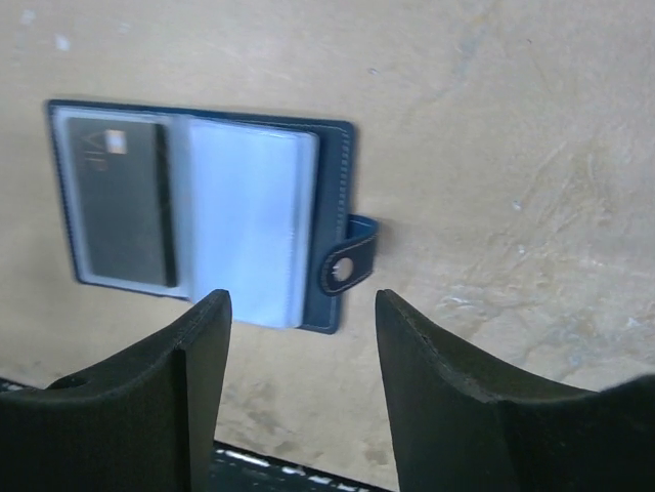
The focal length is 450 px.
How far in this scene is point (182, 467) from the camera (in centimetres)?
8.9

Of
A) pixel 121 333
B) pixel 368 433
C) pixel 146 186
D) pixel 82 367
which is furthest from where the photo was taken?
pixel 82 367

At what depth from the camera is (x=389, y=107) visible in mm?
184

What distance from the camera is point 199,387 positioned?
0.102m

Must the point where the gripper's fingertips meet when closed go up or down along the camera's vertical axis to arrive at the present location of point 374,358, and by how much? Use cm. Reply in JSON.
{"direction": "down", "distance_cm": 4.0}

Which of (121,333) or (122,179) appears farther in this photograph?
(121,333)

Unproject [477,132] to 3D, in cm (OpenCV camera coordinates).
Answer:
(5.9, -4.5, 17.9)

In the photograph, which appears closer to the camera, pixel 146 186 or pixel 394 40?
pixel 394 40

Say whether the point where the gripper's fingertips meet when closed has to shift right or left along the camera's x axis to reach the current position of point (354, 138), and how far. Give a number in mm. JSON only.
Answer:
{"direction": "right", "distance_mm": 20}

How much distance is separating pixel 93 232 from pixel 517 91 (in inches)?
8.35

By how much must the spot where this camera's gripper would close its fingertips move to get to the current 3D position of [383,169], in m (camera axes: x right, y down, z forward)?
(0.032, -0.050, 0.044)

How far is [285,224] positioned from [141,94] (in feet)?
0.309

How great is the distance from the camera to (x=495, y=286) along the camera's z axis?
0.199 m

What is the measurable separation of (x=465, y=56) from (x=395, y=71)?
0.026 meters

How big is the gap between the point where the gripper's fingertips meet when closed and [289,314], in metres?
0.071

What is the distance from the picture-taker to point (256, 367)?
0.823 feet

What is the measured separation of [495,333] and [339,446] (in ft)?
0.376

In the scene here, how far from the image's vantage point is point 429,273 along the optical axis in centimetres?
20.5

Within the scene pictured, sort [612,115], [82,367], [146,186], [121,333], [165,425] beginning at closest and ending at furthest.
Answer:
[165,425], [612,115], [146,186], [121,333], [82,367]

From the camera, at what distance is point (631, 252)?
0.593 ft

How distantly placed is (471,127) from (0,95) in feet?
0.790

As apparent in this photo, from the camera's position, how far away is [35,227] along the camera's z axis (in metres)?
0.256

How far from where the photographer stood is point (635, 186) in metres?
0.172

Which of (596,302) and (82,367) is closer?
(596,302)

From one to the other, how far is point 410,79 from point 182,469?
0.156 m

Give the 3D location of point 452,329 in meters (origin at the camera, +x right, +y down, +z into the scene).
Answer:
(0.059, 0.039, 0.212)

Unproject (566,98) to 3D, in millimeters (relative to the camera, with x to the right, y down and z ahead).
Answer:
(88, -54, 168)
